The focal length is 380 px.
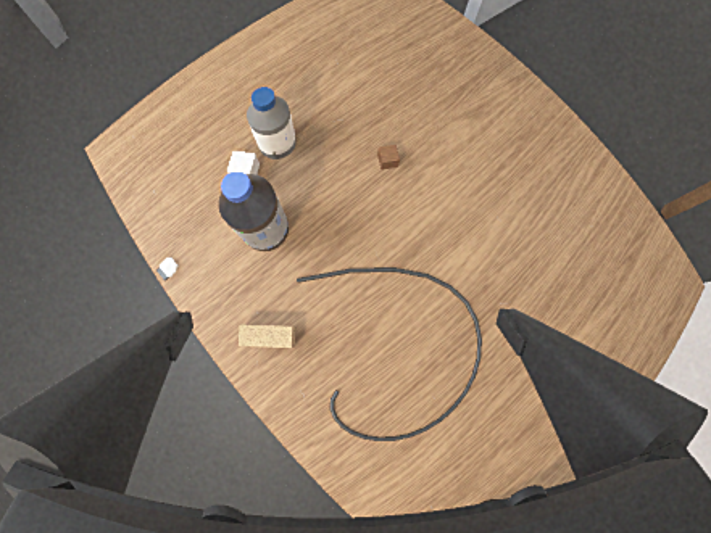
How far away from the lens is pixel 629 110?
4.389 feet

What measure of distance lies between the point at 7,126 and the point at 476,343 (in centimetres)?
216.1

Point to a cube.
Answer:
(387, 157)

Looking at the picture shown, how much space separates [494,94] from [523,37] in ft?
3.902

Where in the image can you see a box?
[266,335]

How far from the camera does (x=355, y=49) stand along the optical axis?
58.8 cm

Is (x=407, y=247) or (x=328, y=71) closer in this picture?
(x=407, y=247)

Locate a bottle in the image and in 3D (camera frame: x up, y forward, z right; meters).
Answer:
(253,211), at (0.058, 0.393, -0.109)

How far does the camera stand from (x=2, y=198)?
1.156 metres

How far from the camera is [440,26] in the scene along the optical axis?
0.607 meters

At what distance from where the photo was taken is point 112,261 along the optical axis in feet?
3.729

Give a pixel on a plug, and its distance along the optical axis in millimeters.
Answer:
(166, 268), 500 millimeters

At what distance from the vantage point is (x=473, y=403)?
493 millimetres

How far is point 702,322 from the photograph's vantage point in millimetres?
482

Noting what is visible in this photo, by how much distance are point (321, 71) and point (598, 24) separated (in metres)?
1.862

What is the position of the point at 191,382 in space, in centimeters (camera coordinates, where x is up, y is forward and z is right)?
(-37.4, 108.3, -50.9)

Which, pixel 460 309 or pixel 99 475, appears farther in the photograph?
pixel 460 309

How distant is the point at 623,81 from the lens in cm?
136.9

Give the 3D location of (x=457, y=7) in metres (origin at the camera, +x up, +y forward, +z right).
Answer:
(1.152, 1.391, 0.481)

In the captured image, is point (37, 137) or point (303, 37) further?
point (37, 137)

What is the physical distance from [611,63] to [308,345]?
1.932 m
